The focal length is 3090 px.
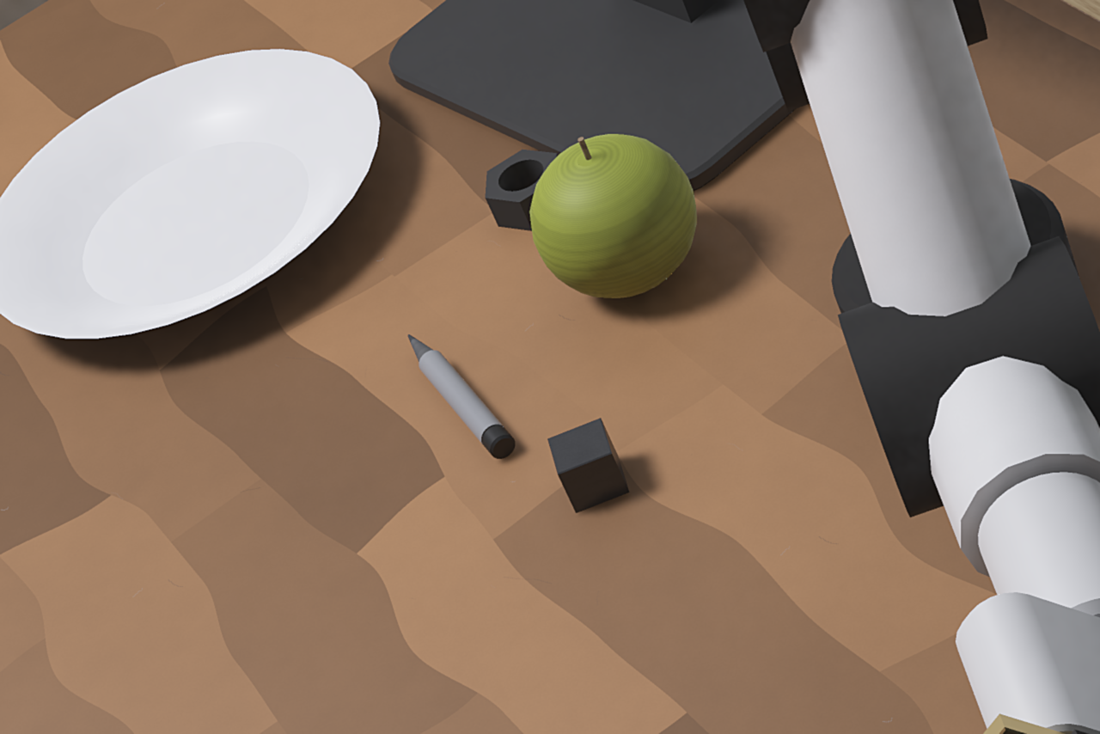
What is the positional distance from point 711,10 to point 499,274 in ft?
0.555

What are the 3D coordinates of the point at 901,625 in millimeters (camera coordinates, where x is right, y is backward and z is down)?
(123, -1085, 91)

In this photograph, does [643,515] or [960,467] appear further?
[643,515]

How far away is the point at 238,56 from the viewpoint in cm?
146.3

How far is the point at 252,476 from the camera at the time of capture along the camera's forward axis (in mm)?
1268

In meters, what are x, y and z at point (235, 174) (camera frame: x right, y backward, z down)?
(-0.145, -1.428, -0.089)

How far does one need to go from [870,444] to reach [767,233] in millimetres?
144

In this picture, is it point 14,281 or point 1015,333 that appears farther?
point 14,281

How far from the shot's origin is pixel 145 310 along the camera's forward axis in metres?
1.369

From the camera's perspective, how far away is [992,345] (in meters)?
0.956

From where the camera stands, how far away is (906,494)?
0.971 m

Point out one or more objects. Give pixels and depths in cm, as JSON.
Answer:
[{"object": "plate", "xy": [182, 192], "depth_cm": 143.3}, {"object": "nut", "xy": [516, 187], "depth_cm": 134.4}]

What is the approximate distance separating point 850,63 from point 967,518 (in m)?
0.150

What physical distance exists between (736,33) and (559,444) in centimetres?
26.7

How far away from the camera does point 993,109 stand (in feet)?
4.201

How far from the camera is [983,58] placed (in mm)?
1308

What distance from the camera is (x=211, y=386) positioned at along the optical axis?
132.2 cm
